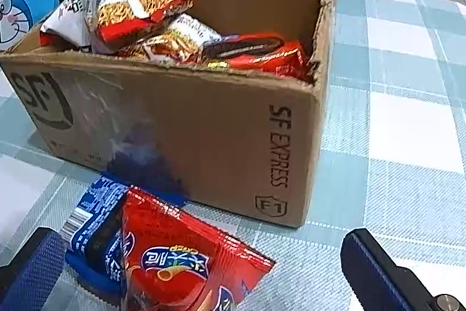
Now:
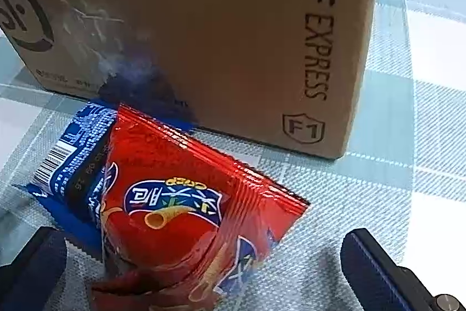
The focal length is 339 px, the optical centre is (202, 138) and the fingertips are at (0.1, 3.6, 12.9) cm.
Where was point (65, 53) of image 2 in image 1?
[82, 134]
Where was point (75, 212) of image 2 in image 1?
[92, 266]
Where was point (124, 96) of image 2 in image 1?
[130, 173]
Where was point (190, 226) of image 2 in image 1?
[187, 279]
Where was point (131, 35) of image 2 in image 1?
[140, 130]
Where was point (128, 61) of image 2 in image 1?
[136, 148]
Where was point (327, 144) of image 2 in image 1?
[289, 217]
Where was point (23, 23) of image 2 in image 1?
[46, 105]
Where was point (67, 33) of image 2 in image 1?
[86, 120]
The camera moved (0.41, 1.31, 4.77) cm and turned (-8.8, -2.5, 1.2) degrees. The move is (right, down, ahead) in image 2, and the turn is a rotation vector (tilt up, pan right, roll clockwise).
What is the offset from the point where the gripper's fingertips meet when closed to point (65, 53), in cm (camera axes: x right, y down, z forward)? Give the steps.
Same point in image 1: (82, 134)
Lens distortion: too large to triangulate
Depth ≈ 18.0 cm
Right of the camera ≈ -8.0 cm
Down from the camera ≈ -4.9 cm
From the fingertips = (right, down, depth) - fingertips = (-8.0, -4.9, 18.0) - (0.1, 3.6, 12.9) = (-8.1, -8.5, 5.1) cm
Would closing now pinch that exact spot? no
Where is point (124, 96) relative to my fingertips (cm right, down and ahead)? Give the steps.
Same point in image 1: (130, 173)
Lens distortion: too large to triangulate
Depth ≈ 19.1 cm
Right of the camera = (x - centre x) · depth / focal length = (124 - 202) · 19.1 / 339 = -4.4 cm
Down from the camera = (y - centre y) · depth / focal length = (96 - 138) · 19.1 / 339 = -2.4 cm
From the fingertips = (right, down, depth) - fingertips = (-4.4, -2.4, 19.1) - (0.1, 3.6, 12.9) = (-4.5, -6.0, 6.2) cm
Would closing now pinch that exact spot? no
